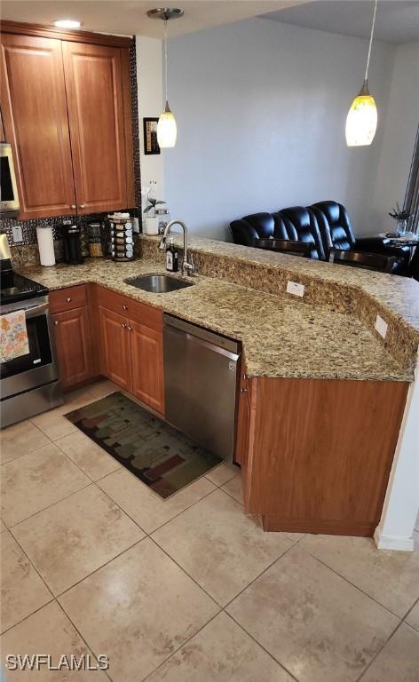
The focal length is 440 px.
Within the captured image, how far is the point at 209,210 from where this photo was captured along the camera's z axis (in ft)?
14.4

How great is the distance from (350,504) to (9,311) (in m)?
2.18

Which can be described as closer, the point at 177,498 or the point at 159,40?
the point at 177,498

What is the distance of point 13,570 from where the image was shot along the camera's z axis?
6.52 feet

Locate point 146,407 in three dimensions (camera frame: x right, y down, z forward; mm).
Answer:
(-454, 473, 3154)

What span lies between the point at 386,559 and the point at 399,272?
358cm

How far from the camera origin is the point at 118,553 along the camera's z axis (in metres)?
2.07

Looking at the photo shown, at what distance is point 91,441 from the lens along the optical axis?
2.83 meters

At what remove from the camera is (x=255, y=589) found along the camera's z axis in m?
1.92

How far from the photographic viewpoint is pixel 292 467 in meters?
2.05

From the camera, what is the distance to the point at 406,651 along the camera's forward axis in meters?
1.69

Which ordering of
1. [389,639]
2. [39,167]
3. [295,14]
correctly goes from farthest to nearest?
[295,14]
[39,167]
[389,639]

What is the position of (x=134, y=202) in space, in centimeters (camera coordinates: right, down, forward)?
(-61, -114, 361)

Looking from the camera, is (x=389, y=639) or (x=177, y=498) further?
(x=177, y=498)

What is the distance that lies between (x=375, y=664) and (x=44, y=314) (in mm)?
2490

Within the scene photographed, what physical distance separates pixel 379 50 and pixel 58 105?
178 inches

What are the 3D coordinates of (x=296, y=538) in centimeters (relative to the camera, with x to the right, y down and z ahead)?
(43, 98, 218)

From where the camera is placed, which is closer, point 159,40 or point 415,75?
point 159,40

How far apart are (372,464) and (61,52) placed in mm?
3091

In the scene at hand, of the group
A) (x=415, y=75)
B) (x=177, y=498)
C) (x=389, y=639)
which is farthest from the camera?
(x=415, y=75)

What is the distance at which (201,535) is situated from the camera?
7.14ft

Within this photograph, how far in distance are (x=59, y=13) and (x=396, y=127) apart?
194 inches

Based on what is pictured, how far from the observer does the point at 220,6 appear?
7.46 ft
